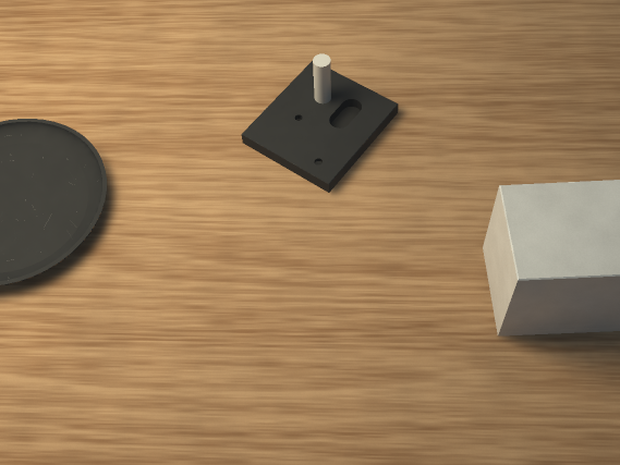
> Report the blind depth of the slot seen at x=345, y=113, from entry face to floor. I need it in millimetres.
Approximately 10mm
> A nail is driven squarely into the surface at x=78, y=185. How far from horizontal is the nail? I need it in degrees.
Approximately 90 deg
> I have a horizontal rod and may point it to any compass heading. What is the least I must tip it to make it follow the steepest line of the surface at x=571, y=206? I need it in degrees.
Approximately 0 deg
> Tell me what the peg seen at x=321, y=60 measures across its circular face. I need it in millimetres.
Approximately 14mm
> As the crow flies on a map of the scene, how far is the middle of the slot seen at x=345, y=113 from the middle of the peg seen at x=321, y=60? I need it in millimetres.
Approximately 26mm
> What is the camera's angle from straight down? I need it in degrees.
Approximately 32 deg
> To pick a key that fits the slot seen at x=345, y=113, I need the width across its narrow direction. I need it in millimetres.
Approximately 17mm
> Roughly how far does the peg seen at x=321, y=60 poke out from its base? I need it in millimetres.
Approximately 45mm
